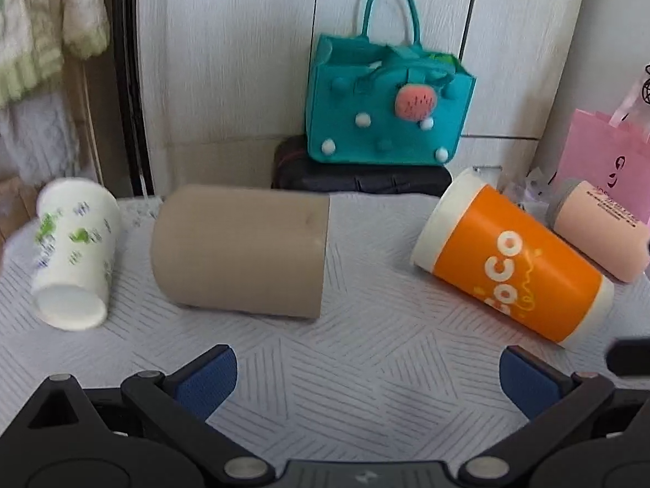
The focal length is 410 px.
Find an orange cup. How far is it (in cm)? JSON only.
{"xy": [516, 274], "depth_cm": 24.4}
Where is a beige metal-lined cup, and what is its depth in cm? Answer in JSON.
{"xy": [243, 252], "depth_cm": 21.1}
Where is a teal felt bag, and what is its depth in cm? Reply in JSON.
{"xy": [386, 117], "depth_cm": 68.4}
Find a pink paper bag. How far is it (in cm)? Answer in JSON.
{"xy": [618, 166], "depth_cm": 76.8}
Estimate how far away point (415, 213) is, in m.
0.369
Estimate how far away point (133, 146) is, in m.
0.553
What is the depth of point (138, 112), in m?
0.720
